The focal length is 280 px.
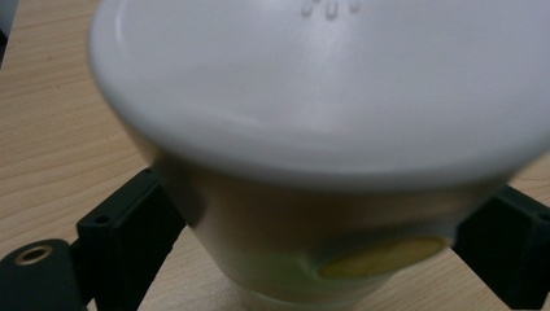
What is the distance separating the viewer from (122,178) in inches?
7.58

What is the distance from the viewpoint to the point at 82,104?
229 millimetres

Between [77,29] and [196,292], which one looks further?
[77,29]

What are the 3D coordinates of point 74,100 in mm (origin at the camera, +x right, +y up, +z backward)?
(-166, 46, -230)

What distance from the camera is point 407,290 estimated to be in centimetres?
14.5

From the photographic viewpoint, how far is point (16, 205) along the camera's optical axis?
0.580 feet

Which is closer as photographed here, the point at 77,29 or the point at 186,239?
the point at 186,239

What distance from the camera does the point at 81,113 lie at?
0.733 ft

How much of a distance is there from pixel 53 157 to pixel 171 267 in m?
0.124

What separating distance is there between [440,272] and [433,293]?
0.039 ft

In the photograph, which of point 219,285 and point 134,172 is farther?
point 134,172

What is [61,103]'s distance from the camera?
22.8cm

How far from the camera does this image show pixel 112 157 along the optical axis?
20.2 centimetres

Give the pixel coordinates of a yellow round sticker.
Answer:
(383, 258)

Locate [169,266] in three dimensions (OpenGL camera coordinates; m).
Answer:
(-0.059, -0.062, -0.157)

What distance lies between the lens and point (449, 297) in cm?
14.2

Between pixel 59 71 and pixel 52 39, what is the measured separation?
0.059 m

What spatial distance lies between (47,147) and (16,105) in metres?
0.059
